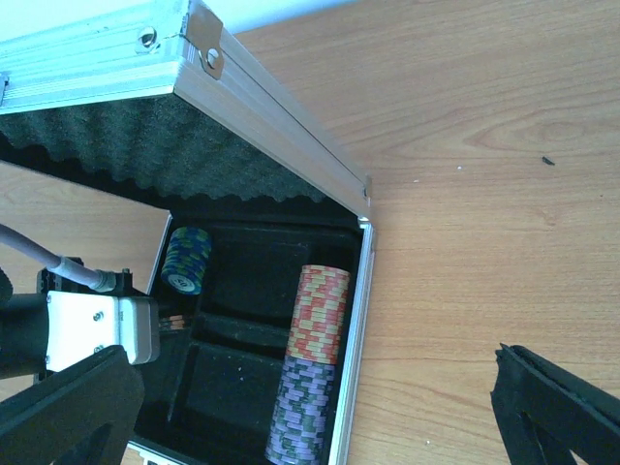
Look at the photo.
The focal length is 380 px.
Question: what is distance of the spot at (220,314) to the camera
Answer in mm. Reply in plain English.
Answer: The camera is 348 mm from the spot at (220,314).

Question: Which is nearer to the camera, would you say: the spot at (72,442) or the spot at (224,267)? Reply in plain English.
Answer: Going with the spot at (72,442).

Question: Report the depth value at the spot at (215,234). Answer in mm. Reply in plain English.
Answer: 355 mm from the camera.

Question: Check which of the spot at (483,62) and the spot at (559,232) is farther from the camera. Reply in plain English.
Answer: the spot at (483,62)

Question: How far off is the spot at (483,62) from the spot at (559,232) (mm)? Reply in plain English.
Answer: Somewhere around 167 mm.

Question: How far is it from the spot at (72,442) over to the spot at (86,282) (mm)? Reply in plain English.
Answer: Around 183 mm, point to point.

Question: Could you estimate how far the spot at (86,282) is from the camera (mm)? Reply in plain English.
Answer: Roughly 225 mm.

